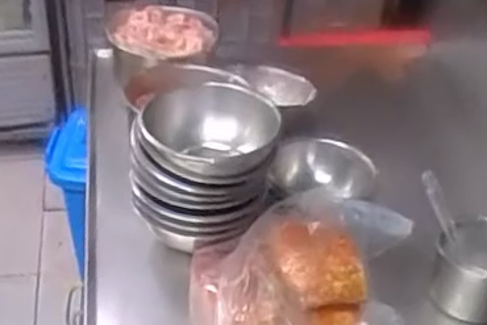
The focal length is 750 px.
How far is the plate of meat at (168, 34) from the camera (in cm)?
129.1
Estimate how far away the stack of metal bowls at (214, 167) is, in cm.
95.2
